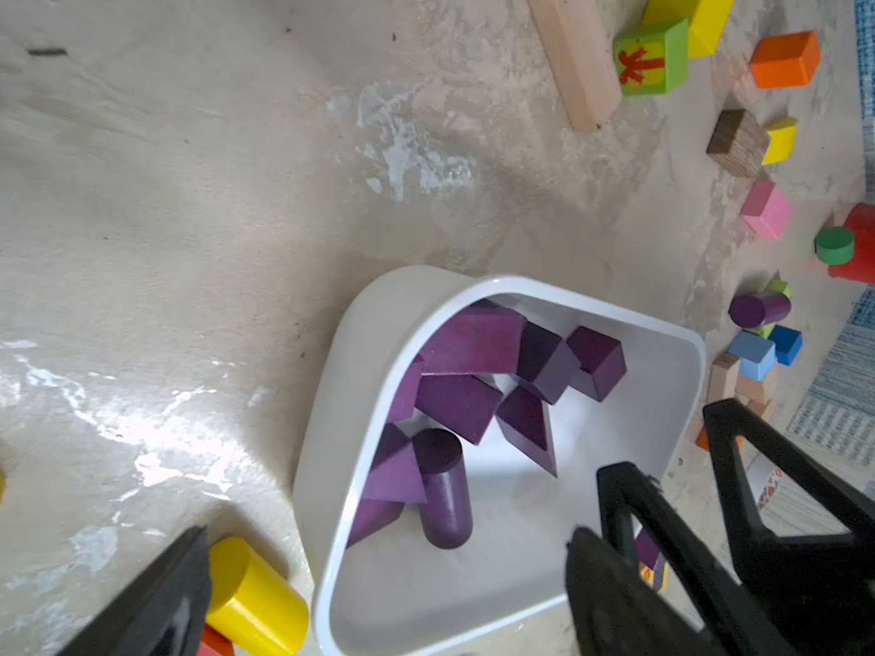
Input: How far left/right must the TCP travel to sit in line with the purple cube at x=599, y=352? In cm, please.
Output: 13.2 cm right
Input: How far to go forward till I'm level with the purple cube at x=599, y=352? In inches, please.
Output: 6.3 in
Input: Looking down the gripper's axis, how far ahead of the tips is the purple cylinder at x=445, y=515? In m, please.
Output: 0.090 m
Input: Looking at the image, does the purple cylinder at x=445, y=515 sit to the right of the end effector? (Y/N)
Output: Y
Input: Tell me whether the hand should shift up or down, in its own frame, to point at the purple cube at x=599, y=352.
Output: down
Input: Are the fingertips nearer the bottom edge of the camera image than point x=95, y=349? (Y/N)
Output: Y
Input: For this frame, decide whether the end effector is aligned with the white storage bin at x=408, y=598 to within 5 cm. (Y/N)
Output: N
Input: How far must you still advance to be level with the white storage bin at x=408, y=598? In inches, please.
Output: 2.3 in
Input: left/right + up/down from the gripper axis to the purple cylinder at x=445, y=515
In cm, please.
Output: 2.9 cm right; 10.5 cm down
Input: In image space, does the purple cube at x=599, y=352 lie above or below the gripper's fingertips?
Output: above
